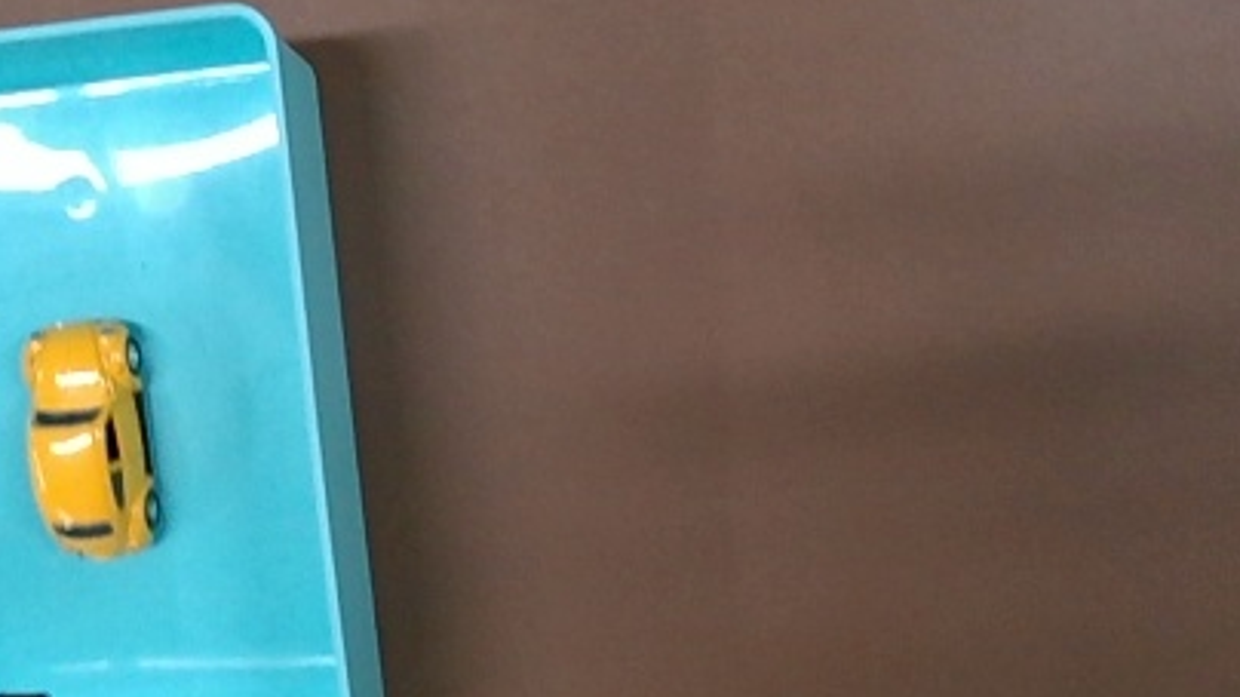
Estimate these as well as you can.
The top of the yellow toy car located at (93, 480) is 3.8 centimeters above the table.
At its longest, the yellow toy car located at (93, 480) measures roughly 10.1 centimeters.
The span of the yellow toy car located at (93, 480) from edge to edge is 4.7 centimeters.
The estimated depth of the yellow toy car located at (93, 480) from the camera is 49.8 centimeters.
